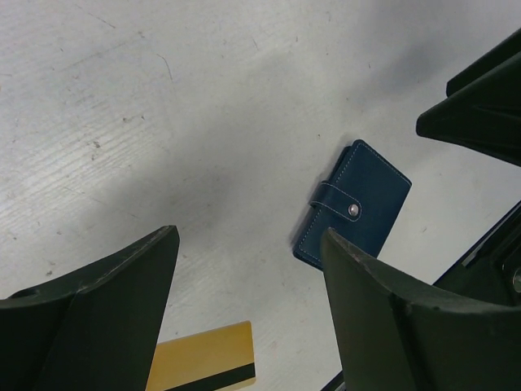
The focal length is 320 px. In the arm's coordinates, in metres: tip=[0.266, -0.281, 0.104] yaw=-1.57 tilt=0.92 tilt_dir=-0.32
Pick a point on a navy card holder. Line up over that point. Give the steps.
Navy card holder: at (359, 201)
Where the gripper would land: (206, 219)
Error right in the picture ~ 0.121 m
Error up in the picture ~ 0.013 m
Picture right, in the arm's axes = (cos(yaw), sin(yaw)) = (cos(-1.57), sin(-1.57)) = (0.001, -1.000)
Picture up, in the arm's axes = (-sin(yaw), cos(yaw)) = (1.000, 0.001)
Move = error right * picture right + error up * picture up = 0.121 * (0.001, -1.000) + 0.013 * (1.000, 0.001) = (0.013, -0.121) m
New position = tip + move = (0.266, -0.281) + (0.013, -0.121) = (0.279, -0.402) m
Distance to move = sqrt(0.013**2 + (-0.121)**2) = 0.122 m
Lined up before the move (within 0.02 m)? 0.122 >= 0.02, so no
